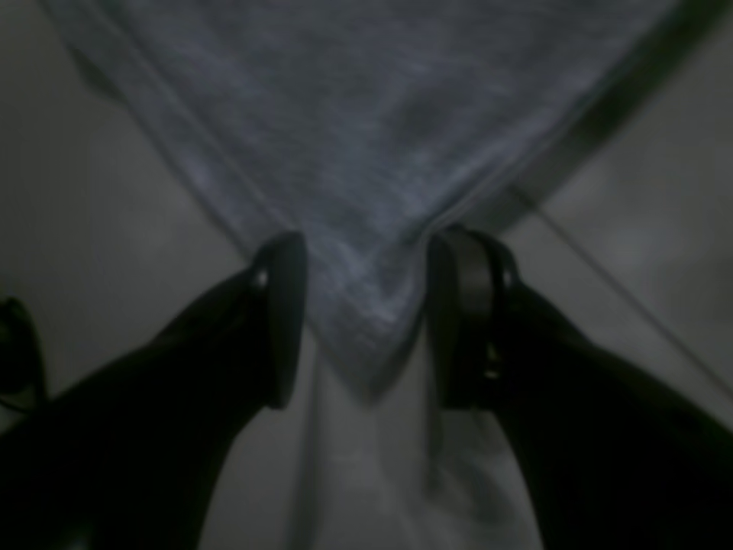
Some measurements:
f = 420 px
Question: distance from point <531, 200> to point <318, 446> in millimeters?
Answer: about 121mm

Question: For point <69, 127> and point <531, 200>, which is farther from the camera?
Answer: point <69, 127>

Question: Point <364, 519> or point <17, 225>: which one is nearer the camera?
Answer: point <364, 519>

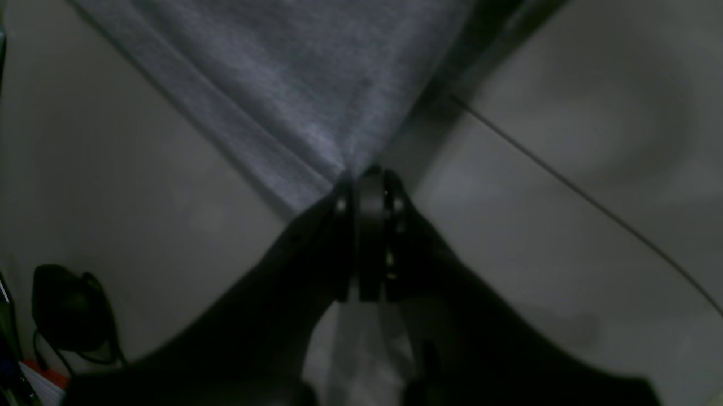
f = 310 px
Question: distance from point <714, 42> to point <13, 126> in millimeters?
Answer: about 401mm

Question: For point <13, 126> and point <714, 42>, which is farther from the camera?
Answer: point <13, 126>

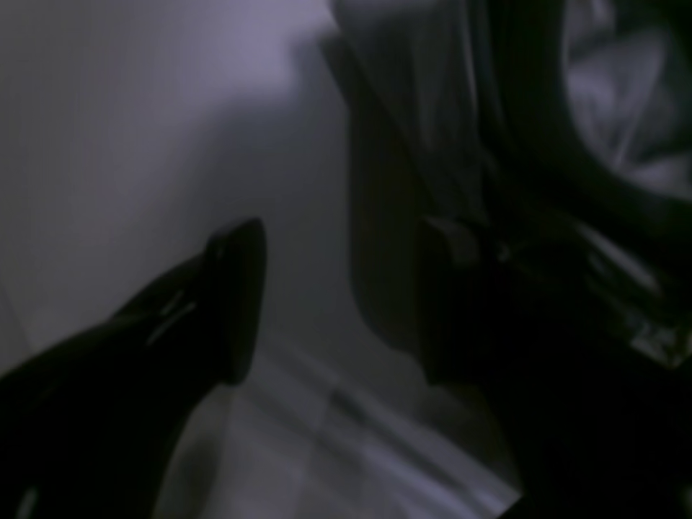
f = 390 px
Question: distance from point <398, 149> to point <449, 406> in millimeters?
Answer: about 101mm

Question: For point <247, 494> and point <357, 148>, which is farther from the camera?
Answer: point <357, 148>

